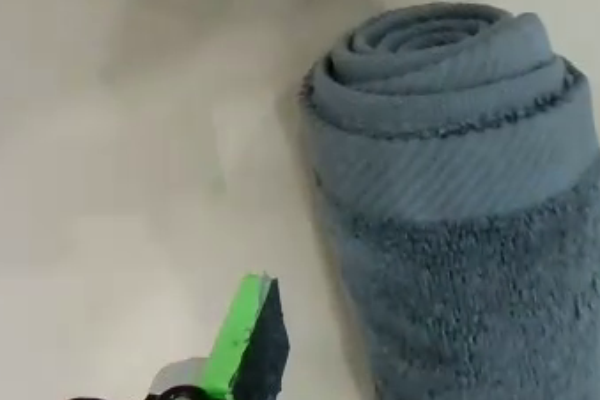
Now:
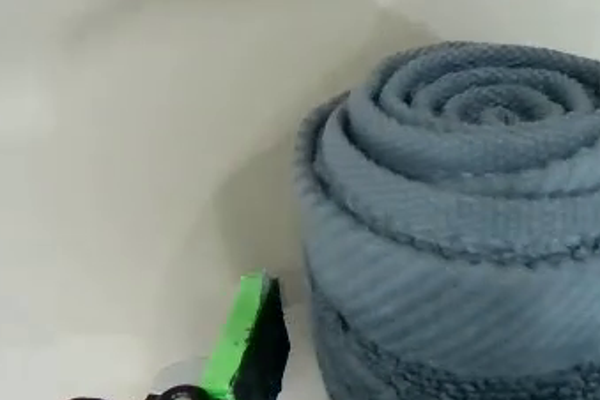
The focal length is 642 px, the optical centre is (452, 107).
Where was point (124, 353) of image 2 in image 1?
[207, 307]
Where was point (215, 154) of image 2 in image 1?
[269, 140]
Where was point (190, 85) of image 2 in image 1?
[249, 90]
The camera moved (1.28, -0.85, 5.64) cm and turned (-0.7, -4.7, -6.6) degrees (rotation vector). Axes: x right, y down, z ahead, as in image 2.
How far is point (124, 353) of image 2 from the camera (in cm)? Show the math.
Match in image 1: (207, 307)
Lens distortion: too large to triangulate
Depth by eye ≈ 13.8 cm
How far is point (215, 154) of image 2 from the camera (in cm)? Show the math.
Match in image 1: (269, 140)
Lens distortion: too large to triangulate
Depth by eye ≈ 13.6 cm
